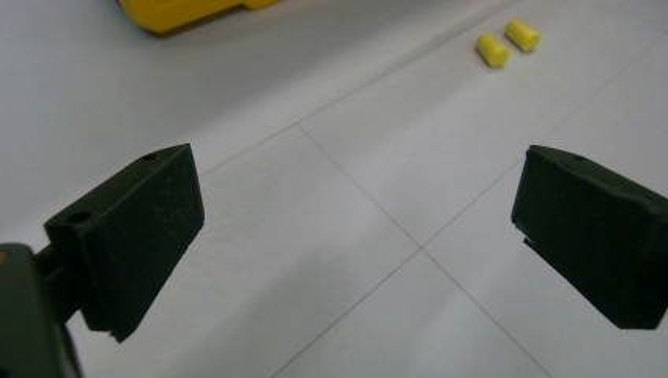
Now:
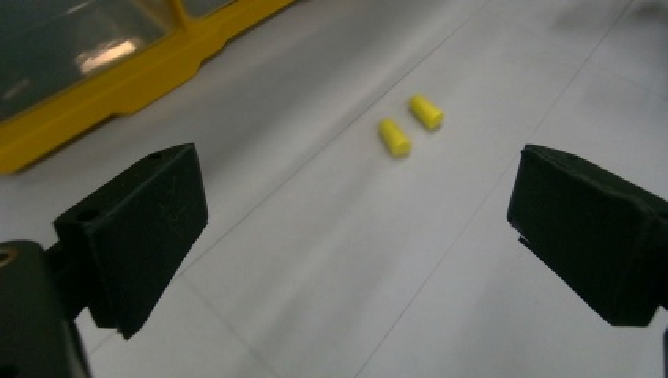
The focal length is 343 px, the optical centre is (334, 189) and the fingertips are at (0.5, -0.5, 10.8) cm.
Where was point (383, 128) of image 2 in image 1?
[480, 43]
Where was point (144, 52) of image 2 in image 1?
out of view
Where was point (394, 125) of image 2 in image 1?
[493, 39]
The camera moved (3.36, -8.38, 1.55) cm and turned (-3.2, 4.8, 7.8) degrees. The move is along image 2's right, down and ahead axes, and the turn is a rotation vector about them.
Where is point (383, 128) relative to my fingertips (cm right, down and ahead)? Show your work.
In image 1: (480, 43)
Lens distortion: small
Corrected for the turn = (480, 43) rotated by (3.2, -4.8, -7.8) degrees = (429, 8)
Parallax in y = 8 - 128 = -120 px
Pixels from centre = 8 - 189 = -181 px
Depth = (focal length * move down - pixels from centre * move ahead) / parallax = (343 * (-8.38) - (-181) * 1.55) / (-120) = (-2874.34 - (-280.55)) / (-120) = -2593.79 / (-120) = 21.6 cm
Right of the camera = (x - centre x) * depth / focal length = (383 - 334) * 21.6 / 343 = 3.1 cm
Down from the camera = (y - centre y) * depth / focal length = (128 - 189) * 21.6 / 343 = -3.8 cm
Offset = (right, down, depth) - fingertips = (3.1, -3.8, 21.6) - (0.5, -0.5, 10.8) = (2.6, -3.3, 10.8) cm
Would closing now pinch that exact spot? no
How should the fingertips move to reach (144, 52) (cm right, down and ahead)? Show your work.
In image 1: out of view, so can't triangulate
Depth by eye ≈ 20.7 cm
Right of the camera = (x - centre x) * depth / focal length = (144 - 334) * 20.7 / 343 = -11.5 cm
Down from the camera = (y - centre y) * depth / focal length = (52 - 189) * 20.7 / 343 = -8.3 cm
Offset = (right, down, depth) - fingertips = (-11.5, -8.3, 20.7) - (0.5, -0.5, 10.8) = (-12.0, -7.8, 9.9) cm
Would closing now pinch that exact spot? no
